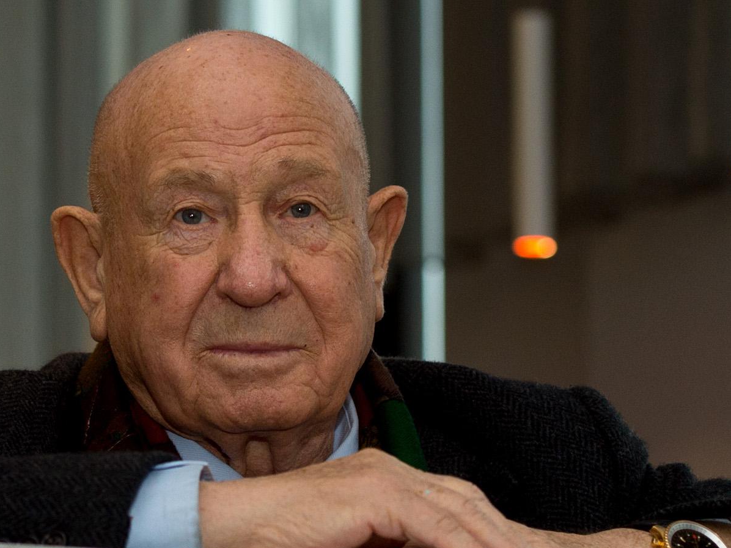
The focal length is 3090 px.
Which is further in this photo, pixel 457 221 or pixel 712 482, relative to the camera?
pixel 457 221

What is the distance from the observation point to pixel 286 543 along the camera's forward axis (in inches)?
102

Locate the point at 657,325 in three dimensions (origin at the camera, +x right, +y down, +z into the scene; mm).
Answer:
(805, 143, 8497)

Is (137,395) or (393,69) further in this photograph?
(393,69)

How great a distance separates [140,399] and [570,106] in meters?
4.87

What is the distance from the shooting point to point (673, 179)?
8.03 metres

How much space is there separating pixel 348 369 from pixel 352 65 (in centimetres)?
657

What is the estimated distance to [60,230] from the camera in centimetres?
384

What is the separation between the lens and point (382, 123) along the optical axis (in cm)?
967

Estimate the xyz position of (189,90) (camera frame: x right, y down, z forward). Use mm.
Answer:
(-201, -210, 3526)

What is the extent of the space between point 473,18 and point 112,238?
581 cm

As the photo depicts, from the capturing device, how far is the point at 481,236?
9.21m

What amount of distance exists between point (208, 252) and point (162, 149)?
14 cm

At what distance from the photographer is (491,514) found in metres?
2.66

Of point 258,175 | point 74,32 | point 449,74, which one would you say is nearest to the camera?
point 258,175

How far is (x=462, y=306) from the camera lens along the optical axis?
9.84 meters

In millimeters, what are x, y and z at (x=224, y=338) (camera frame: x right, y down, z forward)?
(-157, 71, 3423)

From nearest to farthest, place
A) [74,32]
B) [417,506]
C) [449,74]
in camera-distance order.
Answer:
[417,506] < [449,74] < [74,32]

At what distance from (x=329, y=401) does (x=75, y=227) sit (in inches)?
18.0

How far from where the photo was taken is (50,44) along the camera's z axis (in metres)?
12.1

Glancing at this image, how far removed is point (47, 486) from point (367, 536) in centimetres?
27

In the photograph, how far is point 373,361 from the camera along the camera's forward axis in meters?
3.93

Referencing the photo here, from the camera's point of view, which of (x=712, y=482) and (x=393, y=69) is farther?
(x=393, y=69)
